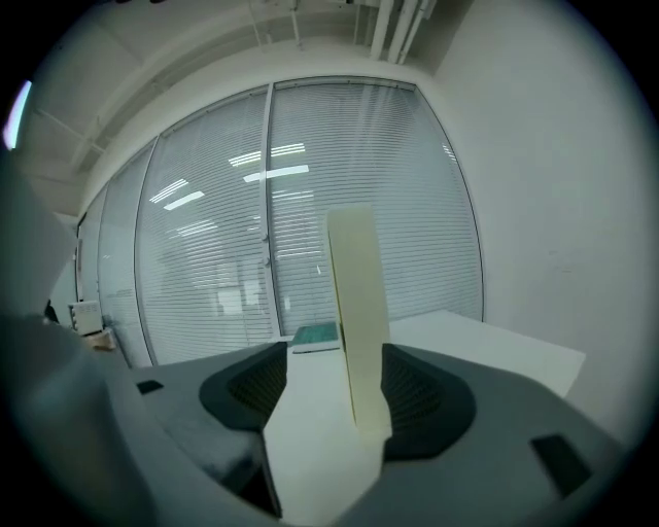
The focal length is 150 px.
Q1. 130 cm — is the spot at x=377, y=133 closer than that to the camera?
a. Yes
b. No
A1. a. Yes

